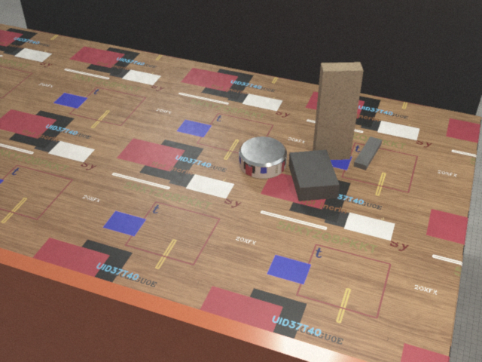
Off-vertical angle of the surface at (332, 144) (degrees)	0°
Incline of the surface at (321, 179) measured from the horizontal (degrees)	0°
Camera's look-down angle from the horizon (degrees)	41°
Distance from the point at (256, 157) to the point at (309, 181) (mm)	105 mm
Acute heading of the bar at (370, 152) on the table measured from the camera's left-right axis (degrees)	62°
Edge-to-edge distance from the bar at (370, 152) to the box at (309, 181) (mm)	48 mm
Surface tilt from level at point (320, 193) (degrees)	90°
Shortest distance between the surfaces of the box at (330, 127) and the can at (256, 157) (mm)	52 mm
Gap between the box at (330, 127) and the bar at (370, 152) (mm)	12 mm
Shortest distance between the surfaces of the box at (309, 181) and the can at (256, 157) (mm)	4 mm
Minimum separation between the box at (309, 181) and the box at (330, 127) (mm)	8 mm
